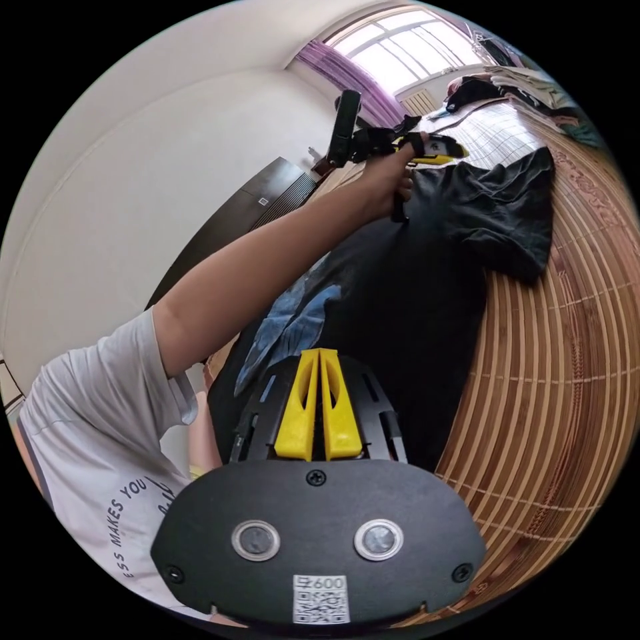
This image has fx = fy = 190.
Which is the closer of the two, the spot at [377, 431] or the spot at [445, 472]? The spot at [377, 431] is closer.
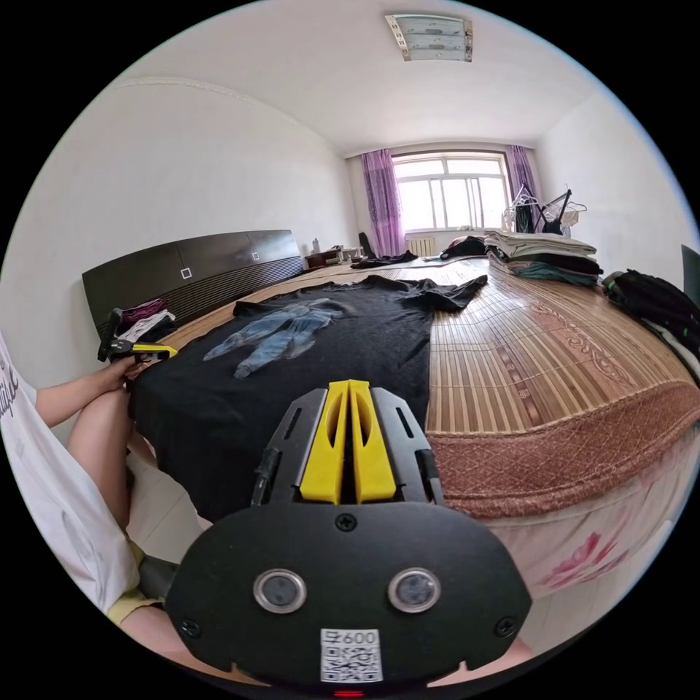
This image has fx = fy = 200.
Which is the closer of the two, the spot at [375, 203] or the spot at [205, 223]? The spot at [205, 223] is closer.
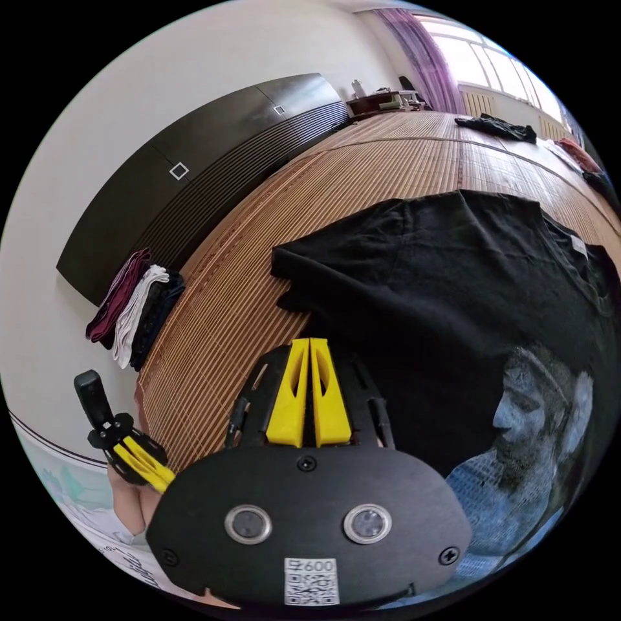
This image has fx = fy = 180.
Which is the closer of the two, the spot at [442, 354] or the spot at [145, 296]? The spot at [442, 354] is closer.
